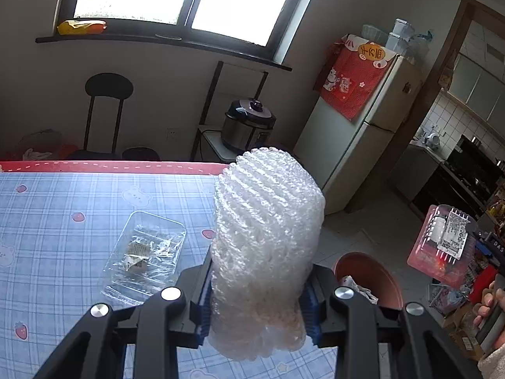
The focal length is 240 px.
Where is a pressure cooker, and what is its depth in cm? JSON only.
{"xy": [248, 124], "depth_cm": 124.6}
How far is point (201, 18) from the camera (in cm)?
114.6
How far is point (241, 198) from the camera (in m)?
0.103
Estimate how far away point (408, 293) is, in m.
1.587
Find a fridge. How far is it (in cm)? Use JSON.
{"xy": [339, 151], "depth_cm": 158.7}
